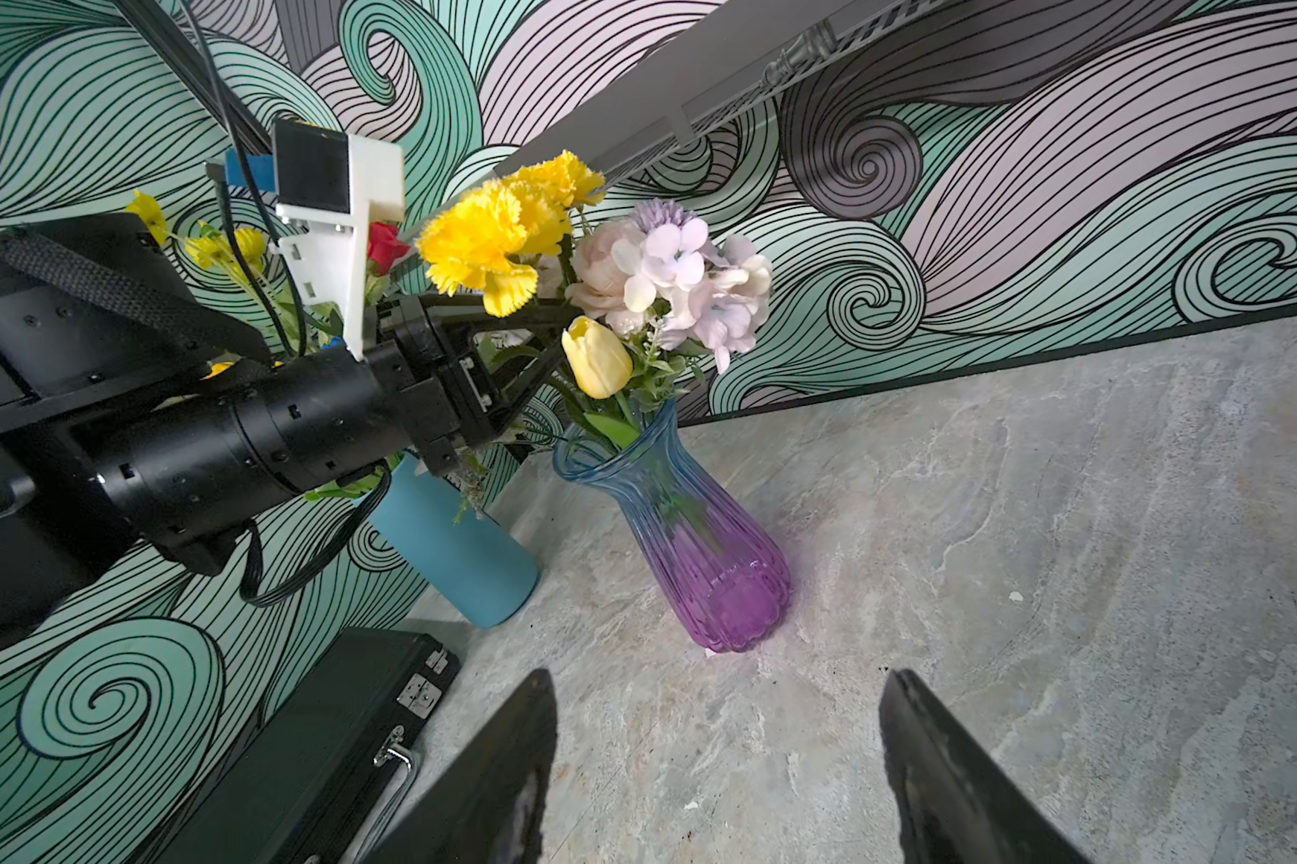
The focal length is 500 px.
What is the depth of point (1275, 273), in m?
0.441
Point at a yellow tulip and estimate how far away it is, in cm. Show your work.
Position in the image: (597, 354)
Opposite edges: (571, 368), (622, 343)
Size in the image = sqrt((622 - 571)^2 + (368 - 343)^2) = 57 px
Real size ≈ 3.0 cm
Distance = focal length * real size / size in the image = 500 * 3.0 / 57 = 26.3 cm
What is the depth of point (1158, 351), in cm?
47.1
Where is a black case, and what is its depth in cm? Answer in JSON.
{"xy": [284, 810], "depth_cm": 46.7}
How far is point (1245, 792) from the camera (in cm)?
25.2
